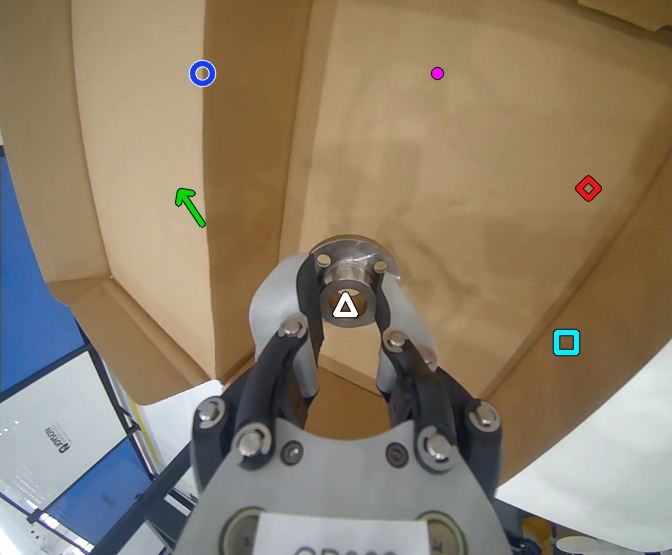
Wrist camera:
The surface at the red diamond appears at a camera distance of 12.1 cm.
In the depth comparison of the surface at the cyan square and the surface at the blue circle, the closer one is the surface at the blue circle.
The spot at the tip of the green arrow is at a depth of 14.0 cm.
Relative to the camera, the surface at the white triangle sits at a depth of 13.6 cm.
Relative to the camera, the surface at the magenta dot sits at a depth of 12.5 cm.
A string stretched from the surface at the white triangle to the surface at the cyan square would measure 12.8 cm.
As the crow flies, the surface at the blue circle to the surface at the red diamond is 19.4 cm.
